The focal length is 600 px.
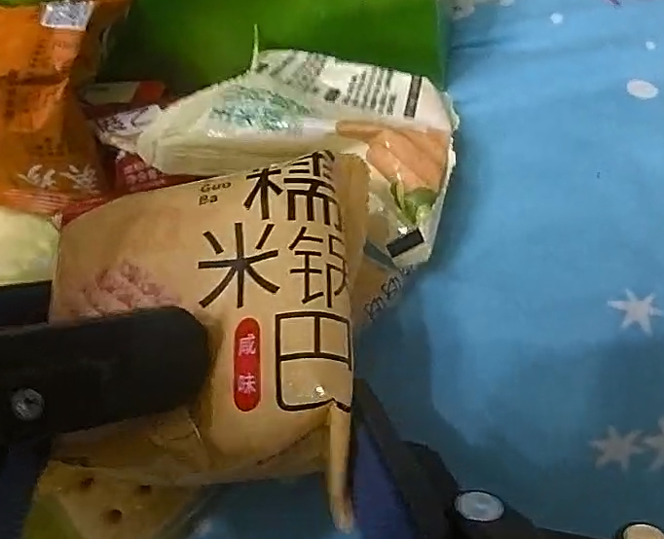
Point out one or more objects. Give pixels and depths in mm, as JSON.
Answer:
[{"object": "orange packet", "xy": [30, 95], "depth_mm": 180}, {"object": "yellow rice-cracker bag", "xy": [254, 309], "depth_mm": 108}]

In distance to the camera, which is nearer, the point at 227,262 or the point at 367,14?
the point at 227,262

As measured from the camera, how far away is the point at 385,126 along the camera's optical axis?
16.3cm

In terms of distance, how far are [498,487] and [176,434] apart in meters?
0.075

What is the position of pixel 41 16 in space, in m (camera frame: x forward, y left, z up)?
(0.180, 0.099, 0.090)

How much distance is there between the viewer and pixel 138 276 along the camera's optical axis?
11.4cm

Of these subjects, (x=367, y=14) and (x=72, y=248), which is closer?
(x=72, y=248)

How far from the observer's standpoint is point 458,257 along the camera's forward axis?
6.72 inches

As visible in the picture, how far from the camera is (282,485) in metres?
0.136

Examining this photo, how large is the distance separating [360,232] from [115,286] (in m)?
0.054

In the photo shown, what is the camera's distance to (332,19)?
19.6 cm

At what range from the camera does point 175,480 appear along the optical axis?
10.8 cm

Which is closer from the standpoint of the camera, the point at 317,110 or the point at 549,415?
the point at 549,415

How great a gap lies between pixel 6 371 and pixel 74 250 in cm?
5.3

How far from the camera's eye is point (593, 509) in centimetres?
12.1

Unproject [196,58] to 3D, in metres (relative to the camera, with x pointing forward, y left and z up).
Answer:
(0.225, 0.052, 0.084)

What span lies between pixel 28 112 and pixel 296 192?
0.391 feet

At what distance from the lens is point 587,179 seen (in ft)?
0.594
